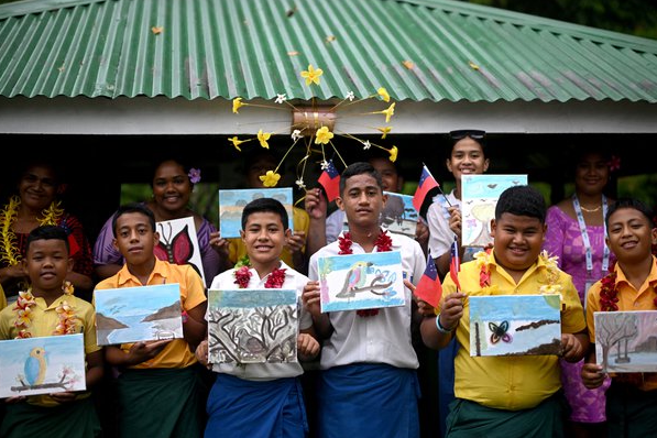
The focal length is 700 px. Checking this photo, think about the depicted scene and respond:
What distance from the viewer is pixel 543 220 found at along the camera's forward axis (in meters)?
3.91

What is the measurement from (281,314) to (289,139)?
293 centimetres

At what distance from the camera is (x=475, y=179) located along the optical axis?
14.8 ft

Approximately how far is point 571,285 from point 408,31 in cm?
347

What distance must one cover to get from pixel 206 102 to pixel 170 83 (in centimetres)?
30

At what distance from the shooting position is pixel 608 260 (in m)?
4.95

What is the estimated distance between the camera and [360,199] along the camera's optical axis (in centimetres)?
429

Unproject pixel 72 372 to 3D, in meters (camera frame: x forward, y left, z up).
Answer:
(3.93, 1.45, -0.87)

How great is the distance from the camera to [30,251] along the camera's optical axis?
13.7 ft

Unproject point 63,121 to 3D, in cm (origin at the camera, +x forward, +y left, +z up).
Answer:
(496, 190, 70)

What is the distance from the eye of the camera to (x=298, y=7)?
7125 mm

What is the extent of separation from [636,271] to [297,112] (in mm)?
2459

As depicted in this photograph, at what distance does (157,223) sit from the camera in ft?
15.6

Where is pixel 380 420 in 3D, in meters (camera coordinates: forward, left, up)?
(4.10, -0.30, -1.19)

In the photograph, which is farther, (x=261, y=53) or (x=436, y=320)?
(x=261, y=53)

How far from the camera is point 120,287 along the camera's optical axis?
4133 millimetres

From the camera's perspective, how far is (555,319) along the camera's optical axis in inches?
145

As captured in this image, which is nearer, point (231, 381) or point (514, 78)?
point (231, 381)

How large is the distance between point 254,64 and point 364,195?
184 centimetres

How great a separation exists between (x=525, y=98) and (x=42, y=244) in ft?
11.5
